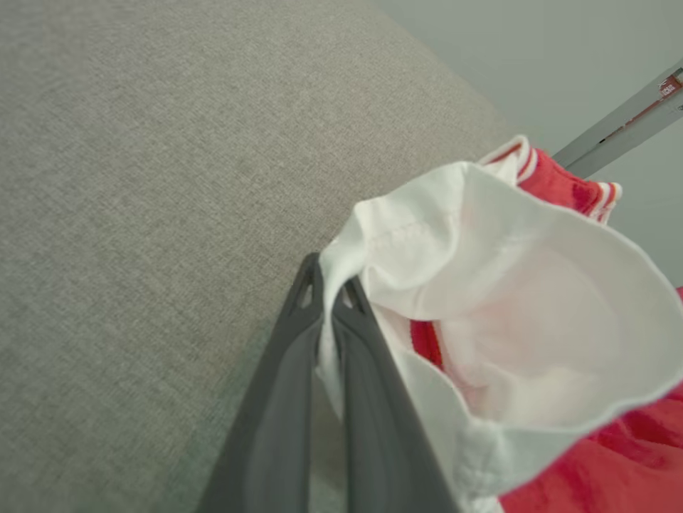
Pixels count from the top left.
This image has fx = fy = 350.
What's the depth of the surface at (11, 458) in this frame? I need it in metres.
around 0.084 m
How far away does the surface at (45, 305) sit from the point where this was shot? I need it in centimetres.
around 10.0 cm
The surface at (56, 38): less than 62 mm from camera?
no
